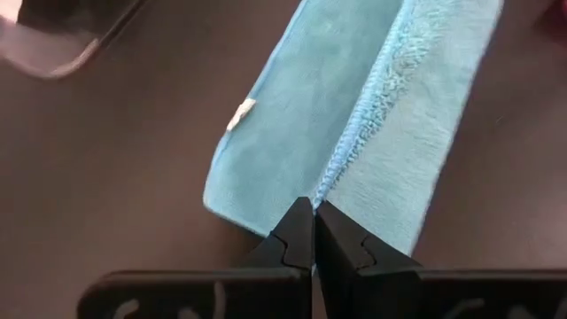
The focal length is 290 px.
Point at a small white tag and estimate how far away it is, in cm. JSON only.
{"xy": [244, 106], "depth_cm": 19.6}
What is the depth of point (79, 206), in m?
0.17
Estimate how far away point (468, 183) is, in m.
0.21
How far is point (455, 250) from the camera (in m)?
0.20
